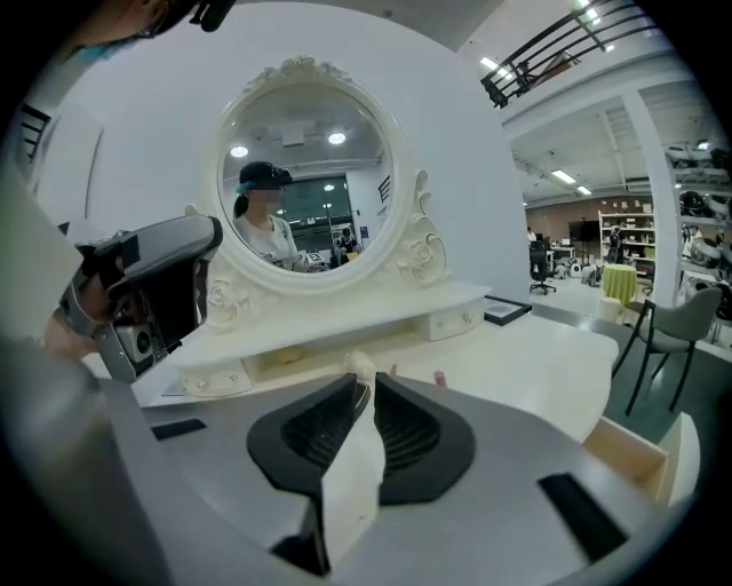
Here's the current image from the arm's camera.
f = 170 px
How far does the spot at pixel (253, 340) lie from the point of view of this shot?
~30.1 cm.
Please tell me the depth of the spot at pixel (451, 362) as seen from the camera.
~29.2 cm.
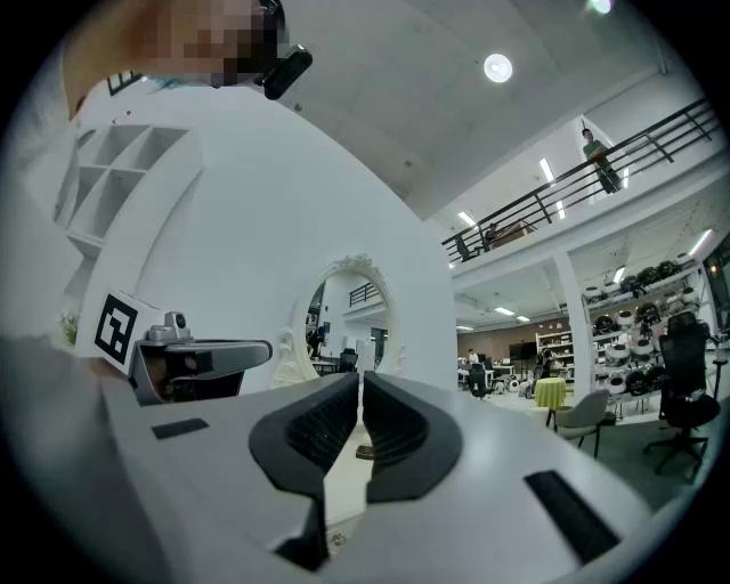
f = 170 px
How far does the spot at pixel (399, 282) lie from the point of view of this shot?
~104.2 cm.
Please tell me the depth of the spot at pixel (494, 292) as seen from the camera.
~321.8 cm.
